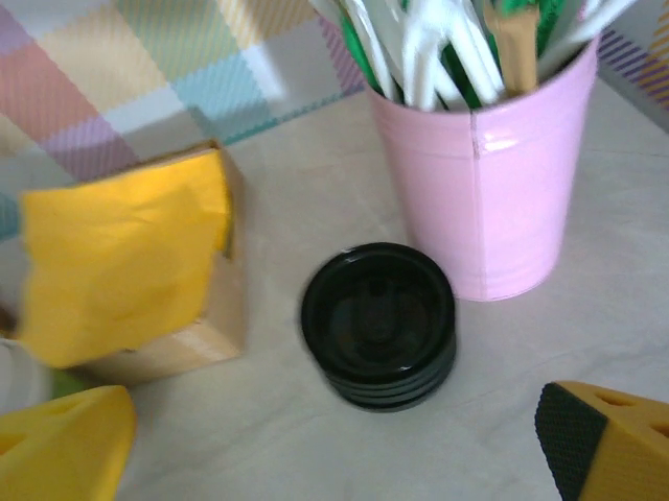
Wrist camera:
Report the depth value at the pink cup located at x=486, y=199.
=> 19.7 cm
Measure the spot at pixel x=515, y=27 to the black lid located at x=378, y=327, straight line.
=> 16.8 cm
